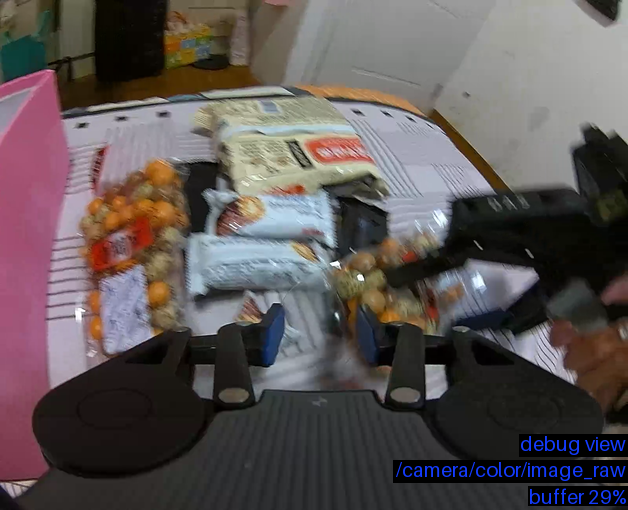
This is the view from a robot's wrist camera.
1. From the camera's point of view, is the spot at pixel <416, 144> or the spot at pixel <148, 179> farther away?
The spot at pixel <416, 144>.
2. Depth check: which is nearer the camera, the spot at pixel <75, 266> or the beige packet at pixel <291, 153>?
The spot at pixel <75, 266>.
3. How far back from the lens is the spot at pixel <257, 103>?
Roughly 25.5cm.
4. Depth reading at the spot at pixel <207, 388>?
Roughly 14.0cm.
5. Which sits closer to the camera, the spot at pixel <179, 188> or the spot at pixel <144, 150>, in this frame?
The spot at pixel <179, 188>.
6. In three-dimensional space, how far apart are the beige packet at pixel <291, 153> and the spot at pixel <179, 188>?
Roughly 9.4cm.
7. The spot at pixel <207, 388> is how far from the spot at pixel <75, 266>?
Roughly 12.8cm.
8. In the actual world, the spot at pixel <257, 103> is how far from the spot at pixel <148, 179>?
Roughly 13.5cm.
